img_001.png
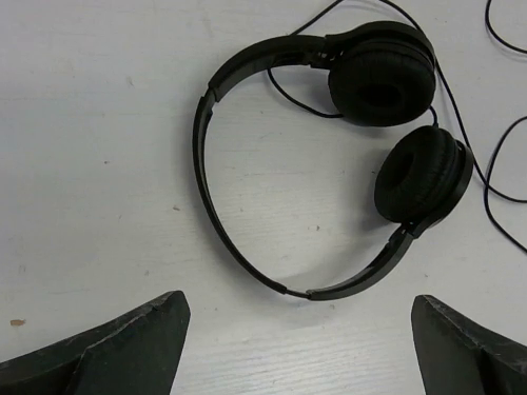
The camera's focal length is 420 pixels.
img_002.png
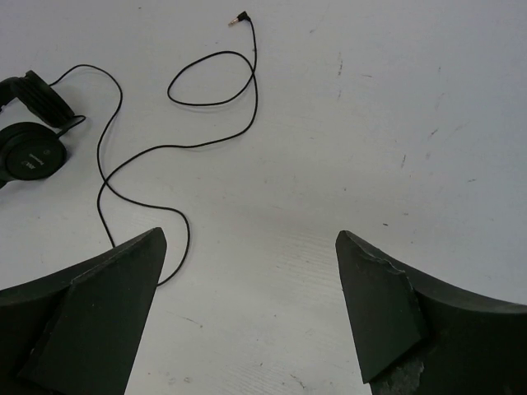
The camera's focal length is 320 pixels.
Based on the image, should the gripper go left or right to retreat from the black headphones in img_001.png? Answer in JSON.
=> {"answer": "left"}
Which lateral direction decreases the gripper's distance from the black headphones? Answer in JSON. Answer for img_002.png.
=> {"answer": "left"}
